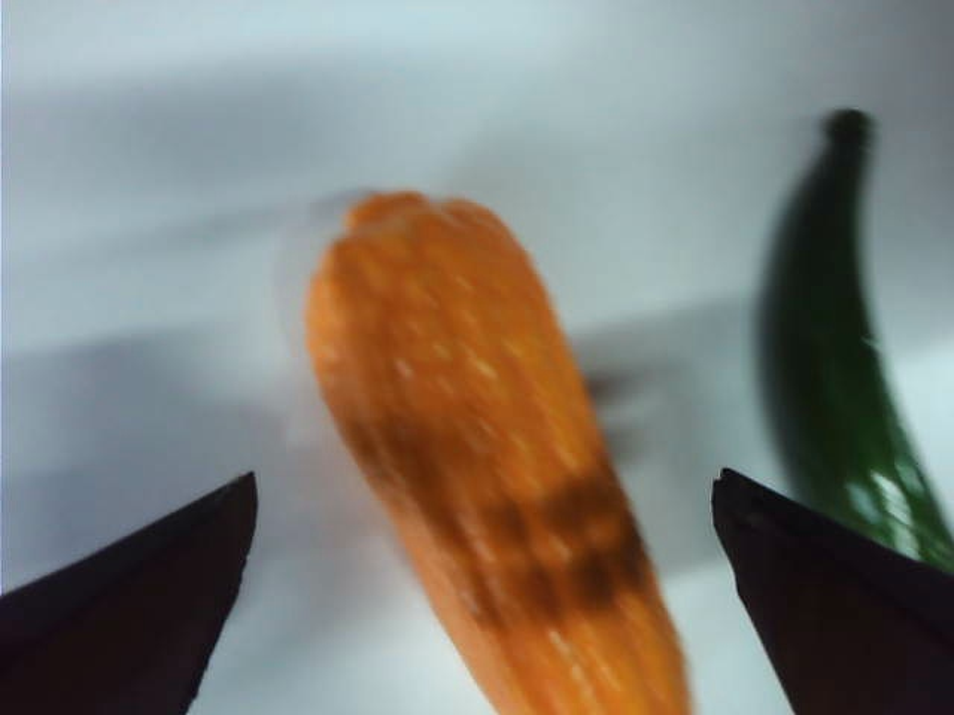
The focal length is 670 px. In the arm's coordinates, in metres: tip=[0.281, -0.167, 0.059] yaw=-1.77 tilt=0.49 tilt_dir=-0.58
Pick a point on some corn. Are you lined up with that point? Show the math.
Corn: at (477, 492)
Spot straight below the gripper: (487, 495)
Error right in the picture ≈ -0.003 m
Error up in the picture ≈ 0.001 m
Picture right, in the arm's axes = (cos(yaw), sin(yaw)) = (cos(-1.77), sin(-1.77)) = (-0.198, -0.980)
Picture up, in the arm's axes = (-sin(yaw), cos(yaw)) = (0.980, -0.198)
Move = error right × picture right + error up × picture up = -0.003 × (-0.198, -0.980) + 0.001 × (0.980, -0.198) = (0.002, 0.003) m
Goal = tip + move = (0.281, -0.167) + (0.002, 0.003) = (0.283, -0.164) m
Length of the move = √(0.002² + 0.003²) = 0.004 m
Lined up (within 0.02 m)? 0.004 < 0.02, so yes
